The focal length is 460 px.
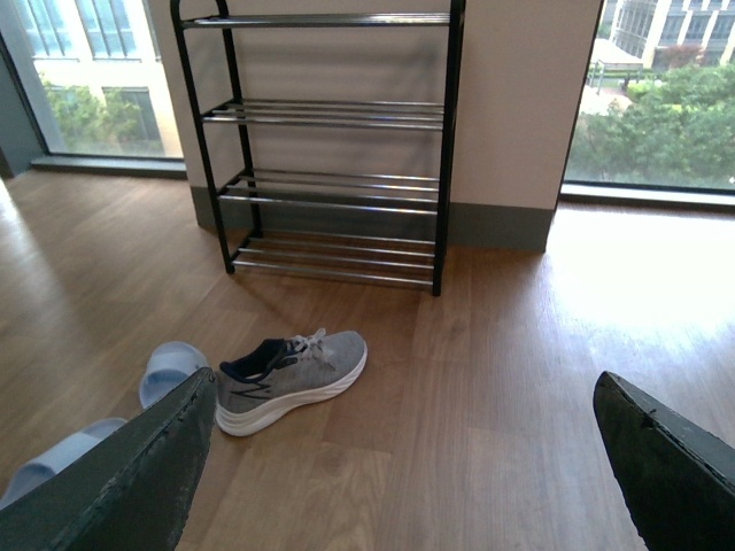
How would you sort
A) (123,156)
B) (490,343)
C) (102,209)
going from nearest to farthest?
(490,343) → (102,209) → (123,156)

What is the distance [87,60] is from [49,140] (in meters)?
0.41

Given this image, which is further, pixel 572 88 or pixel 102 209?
pixel 102 209

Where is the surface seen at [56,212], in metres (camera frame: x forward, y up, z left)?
(1.397, 0.210, 0.958)

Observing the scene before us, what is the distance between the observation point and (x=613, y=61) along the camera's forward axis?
1337 millimetres

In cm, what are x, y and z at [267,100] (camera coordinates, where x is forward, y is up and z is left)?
(107.2, 42.5, 23.7)

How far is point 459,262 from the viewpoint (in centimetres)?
109.3

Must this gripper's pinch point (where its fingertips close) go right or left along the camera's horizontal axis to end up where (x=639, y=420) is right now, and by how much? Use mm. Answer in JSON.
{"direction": "right", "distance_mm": 42}

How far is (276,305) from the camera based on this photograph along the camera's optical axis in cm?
96.3

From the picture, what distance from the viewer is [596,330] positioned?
2.864ft

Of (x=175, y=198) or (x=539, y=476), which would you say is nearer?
(x=539, y=476)

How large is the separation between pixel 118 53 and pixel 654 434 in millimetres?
2039

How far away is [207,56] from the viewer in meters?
1.04

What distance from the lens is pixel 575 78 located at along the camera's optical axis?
931mm

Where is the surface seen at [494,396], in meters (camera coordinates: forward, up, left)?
(0.742, -0.188, -0.206)

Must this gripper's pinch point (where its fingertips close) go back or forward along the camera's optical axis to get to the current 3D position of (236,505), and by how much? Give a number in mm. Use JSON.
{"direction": "forward", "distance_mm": 502}

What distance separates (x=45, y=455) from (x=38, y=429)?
0.375 feet

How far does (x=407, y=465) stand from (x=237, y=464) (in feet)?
0.79

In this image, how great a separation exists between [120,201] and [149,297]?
63.7 cm

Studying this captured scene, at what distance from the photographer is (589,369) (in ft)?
2.58

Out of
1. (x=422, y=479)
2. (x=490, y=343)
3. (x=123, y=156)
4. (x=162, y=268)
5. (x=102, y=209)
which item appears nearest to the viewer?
(x=422, y=479)

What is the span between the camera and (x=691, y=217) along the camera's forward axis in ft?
4.20

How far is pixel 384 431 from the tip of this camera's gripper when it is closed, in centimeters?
62.4

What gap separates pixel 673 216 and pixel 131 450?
5.039 feet

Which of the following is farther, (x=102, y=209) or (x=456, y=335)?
(x=102, y=209)

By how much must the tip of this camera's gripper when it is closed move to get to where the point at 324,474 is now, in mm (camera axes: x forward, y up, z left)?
(535, -248, 68)

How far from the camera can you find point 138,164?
172.6 cm
